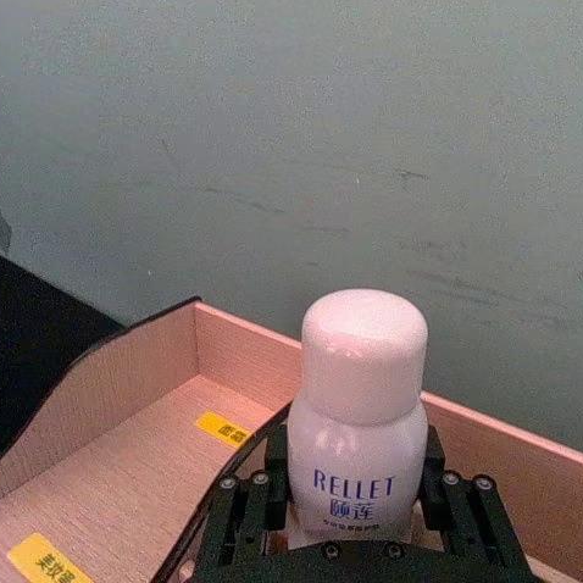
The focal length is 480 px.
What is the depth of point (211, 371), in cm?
31.7
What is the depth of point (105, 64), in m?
0.410
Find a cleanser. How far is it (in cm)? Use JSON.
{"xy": [357, 412], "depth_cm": 12.0}
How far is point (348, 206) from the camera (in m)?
0.315
